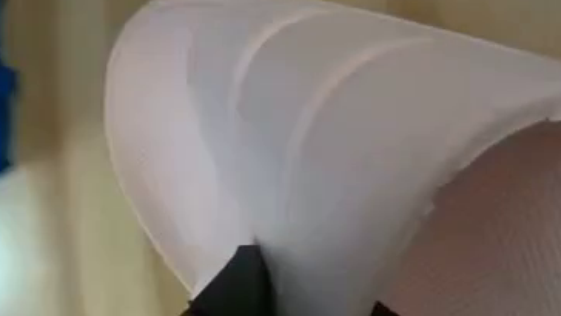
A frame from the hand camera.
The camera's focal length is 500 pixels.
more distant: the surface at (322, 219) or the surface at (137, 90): The surface at (137, 90)
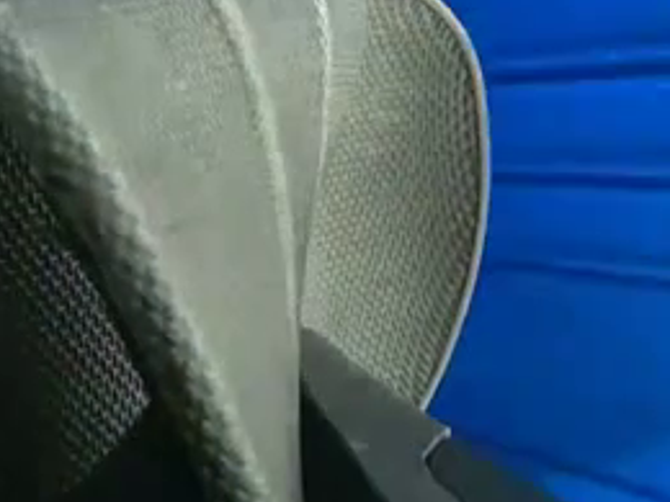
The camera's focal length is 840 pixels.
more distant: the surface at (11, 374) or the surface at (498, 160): The surface at (498, 160)
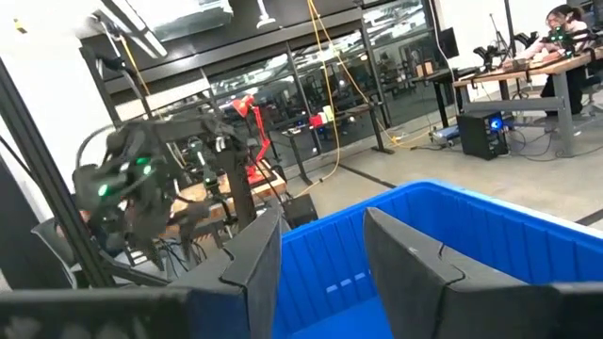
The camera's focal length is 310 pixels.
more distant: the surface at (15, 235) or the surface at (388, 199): The surface at (15, 235)
